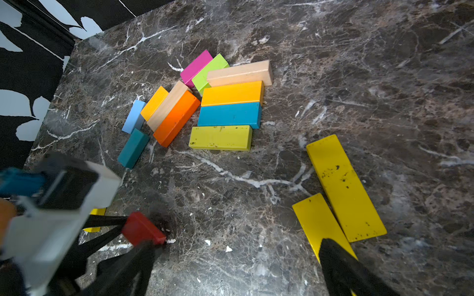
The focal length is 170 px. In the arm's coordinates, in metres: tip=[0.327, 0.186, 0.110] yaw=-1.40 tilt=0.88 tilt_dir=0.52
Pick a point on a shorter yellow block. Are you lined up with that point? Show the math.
Shorter yellow block: pixel (316, 222)
Going straight down, the gripper lands at: (270, 233)
Gap right in the picture ≈ 0.047 m
Gap up in the picture ≈ 0.011 m
Picture right, in the arm's axes = (cos(yaw), sin(yaw)) = (cos(-1.40), sin(-1.40)) = (0.170, -0.985)
Picture up, in the arm's axes = (-sin(yaw), cos(yaw)) = (0.985, 0.170)
Move = gap right × picture right + gap up × picture up = 0.047 × (0.170, -0.985) + 0.011 × (0.985, 0.170) = (0.019, -0.044) m
New position = tip + move = (0.327, 0.186) + (0.019, -0.044) = (0.346, 0.142) m
Distance to move = √(0.019² + (-0.044)²) = 0.048 m
Lined up (within 0.02 m)? 0.048 ≥ 0.02, so no
